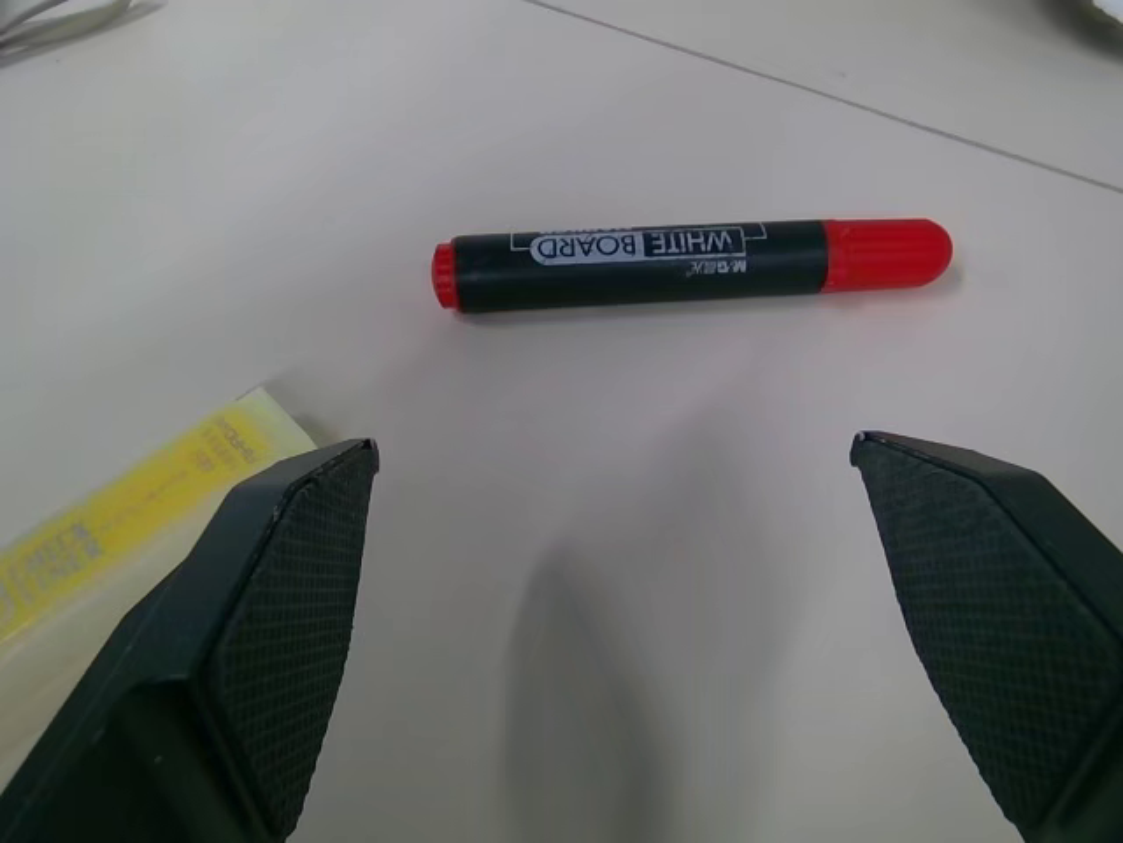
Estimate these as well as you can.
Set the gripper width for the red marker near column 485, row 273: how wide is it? My estimate is 1.7 centimetres.
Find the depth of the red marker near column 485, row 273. 16.1 centimetres.
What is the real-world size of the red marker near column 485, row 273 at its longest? I'd put the red marker near column 485, row 273 at 12.3 centimetres.
